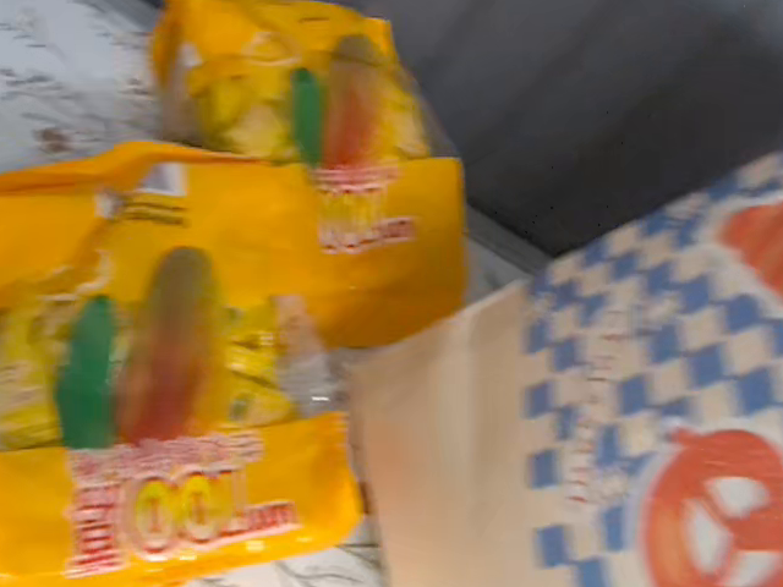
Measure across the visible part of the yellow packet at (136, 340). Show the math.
Actual span ≈ 16.2 cm
Edge pixels: (107, 153), (176, 584)
Span in the image = sqrt((176 - 107)^2 + (584 - 153)^2) = 436 px
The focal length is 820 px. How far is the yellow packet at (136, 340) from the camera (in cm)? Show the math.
Distance = focal length * actual span / span in the image = 820 * 16.2 / 436 = 30.5 cm
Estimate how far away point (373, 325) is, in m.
0.424
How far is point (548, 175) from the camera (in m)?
0.526
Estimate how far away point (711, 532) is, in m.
0.225
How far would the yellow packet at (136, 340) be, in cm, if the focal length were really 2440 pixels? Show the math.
Distance = focal length * actual span / span in the image = 2440 * 16.2 / 436 = 90.7 cm
